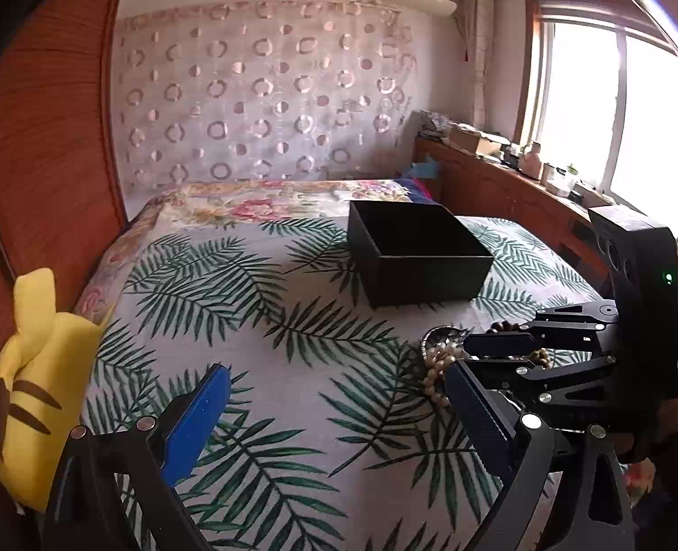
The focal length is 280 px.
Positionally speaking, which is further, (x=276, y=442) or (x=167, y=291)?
(x=167, y=291)

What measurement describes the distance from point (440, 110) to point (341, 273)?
2.387 m

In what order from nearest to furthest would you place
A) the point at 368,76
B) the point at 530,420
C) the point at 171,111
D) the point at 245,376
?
the point at 530,420
the point at 245,376
the point at 171,111
the point at 368,76

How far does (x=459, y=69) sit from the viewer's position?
170.6 centimetres

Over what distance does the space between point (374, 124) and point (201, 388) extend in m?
2.238

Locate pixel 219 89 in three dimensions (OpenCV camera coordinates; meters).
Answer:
(-0.826, -1.306, 1.463)

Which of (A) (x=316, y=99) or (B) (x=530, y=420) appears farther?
(A) (x=316, y=99)

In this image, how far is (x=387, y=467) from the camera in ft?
0.452

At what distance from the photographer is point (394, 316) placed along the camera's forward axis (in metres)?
0.249

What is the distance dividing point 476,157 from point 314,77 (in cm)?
125.5

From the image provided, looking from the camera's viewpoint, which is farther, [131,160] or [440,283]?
[131,160]

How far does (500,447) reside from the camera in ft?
0.196

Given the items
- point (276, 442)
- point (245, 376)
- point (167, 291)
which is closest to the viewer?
point (276, 442)

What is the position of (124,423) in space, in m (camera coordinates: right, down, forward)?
(-0.156, 0.105, 0.131)

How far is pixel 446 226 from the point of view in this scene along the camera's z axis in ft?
1.083

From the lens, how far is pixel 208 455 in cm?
13.1

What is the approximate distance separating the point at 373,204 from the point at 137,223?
106.2 cm

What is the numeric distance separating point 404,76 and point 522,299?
2191 millimetres

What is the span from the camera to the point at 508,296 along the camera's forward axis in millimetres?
286

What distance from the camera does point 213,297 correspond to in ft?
0.818

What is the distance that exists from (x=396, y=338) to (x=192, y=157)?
2057 mm

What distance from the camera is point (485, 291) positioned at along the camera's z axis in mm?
290

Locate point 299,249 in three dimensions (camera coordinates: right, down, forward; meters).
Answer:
(-0.047, -0.031, 0.330)
